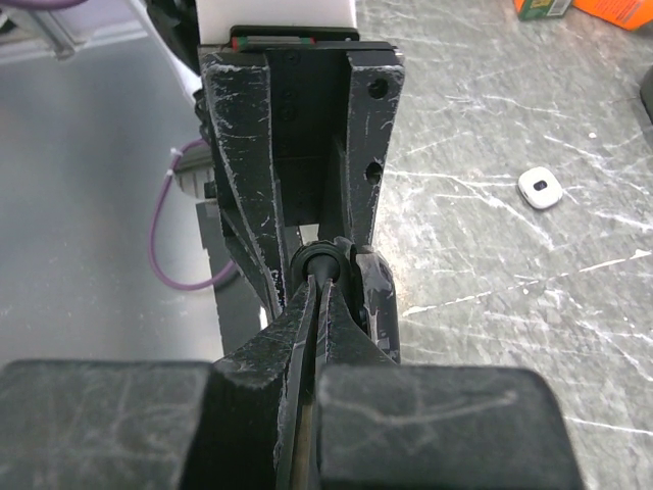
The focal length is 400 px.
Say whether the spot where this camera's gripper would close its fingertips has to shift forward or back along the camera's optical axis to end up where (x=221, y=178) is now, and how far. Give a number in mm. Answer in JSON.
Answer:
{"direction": "forward", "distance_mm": 30}

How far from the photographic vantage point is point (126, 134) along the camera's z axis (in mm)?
569

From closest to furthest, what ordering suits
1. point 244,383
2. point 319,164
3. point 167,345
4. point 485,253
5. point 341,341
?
point 244,383, point 341,341, point 319,164, point 167,345, point 485,253

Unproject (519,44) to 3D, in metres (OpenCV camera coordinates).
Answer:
(0.289, -0.308, 0.616)

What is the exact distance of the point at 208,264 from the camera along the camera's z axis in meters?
0.506

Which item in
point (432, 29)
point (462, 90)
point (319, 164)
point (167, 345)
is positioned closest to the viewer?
point (319, 164)

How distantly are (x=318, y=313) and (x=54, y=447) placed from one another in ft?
0.287

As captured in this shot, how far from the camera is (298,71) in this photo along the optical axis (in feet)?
0.485

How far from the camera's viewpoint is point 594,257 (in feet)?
1.661

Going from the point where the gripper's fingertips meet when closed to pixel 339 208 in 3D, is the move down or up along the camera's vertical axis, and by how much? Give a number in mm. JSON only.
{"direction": "up", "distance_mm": 33}

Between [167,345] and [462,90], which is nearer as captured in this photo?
[167,345]

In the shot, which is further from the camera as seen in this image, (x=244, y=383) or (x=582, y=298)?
(x=582, y=298)

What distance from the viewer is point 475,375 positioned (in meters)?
0.033

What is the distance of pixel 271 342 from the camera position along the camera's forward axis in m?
0.090

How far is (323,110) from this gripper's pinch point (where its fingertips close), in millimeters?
73

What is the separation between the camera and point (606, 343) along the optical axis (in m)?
0.472

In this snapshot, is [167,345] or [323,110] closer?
[323,110]

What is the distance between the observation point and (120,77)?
0.602m

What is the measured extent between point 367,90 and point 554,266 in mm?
454

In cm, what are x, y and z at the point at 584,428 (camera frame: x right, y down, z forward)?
(28.0, 20.7, 44.4)

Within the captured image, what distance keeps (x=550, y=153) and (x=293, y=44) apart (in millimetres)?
521

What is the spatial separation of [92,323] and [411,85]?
21.21 inches

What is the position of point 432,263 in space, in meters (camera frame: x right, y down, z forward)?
(0.124, 0.026, 0.507)

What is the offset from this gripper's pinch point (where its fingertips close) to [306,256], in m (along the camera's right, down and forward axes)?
(-0.005, -0.013, 0.009)

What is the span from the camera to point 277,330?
98 mm

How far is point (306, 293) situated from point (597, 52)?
703mm
